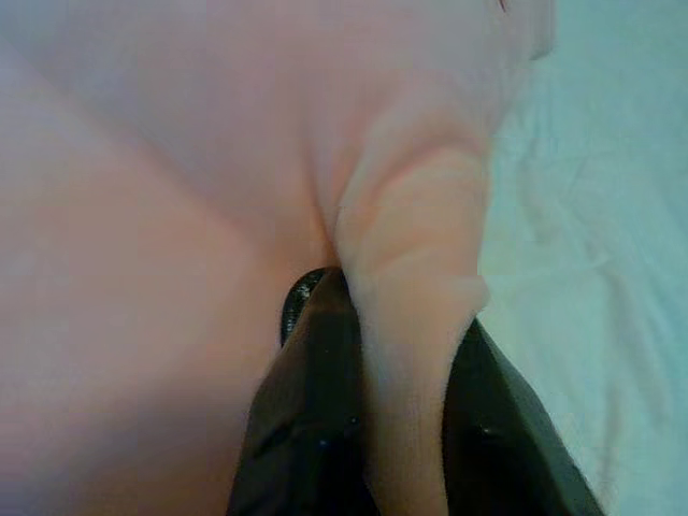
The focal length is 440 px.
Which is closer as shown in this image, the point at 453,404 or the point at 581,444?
the point at 453,404

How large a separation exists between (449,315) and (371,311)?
0.013 meters

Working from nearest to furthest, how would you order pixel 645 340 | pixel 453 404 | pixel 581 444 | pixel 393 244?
pixel 453 404, pixel 393 244, pixel 581 444, pixel 645 340

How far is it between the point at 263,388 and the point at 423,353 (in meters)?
0.024

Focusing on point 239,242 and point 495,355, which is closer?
point 495,355

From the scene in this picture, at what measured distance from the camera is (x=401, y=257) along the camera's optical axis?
7.5cm

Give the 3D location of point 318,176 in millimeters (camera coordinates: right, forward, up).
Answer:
(-6, 97, 17)

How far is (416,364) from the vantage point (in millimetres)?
62

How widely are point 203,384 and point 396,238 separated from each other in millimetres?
45

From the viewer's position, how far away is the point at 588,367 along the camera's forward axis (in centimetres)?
22.7

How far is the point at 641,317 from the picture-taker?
0.842ft

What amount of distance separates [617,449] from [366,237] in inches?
7.93

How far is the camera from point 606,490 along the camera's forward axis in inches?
7.63

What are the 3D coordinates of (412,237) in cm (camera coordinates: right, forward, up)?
(1.2, 7.8, 0.3)

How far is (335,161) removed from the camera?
0.097 m

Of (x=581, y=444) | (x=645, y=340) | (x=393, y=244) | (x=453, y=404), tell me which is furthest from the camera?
(x=645, y=340)

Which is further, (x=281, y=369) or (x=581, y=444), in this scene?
(x=581, y=444)

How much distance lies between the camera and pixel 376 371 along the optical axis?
65 millimetres

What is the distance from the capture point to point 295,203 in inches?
3.86

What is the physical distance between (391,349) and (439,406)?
0.41 inches

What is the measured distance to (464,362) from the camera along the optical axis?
0.199ft

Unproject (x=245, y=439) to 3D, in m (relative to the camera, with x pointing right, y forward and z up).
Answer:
(-0.014, 0.062, -0.026)

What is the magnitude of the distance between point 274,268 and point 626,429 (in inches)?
8.21
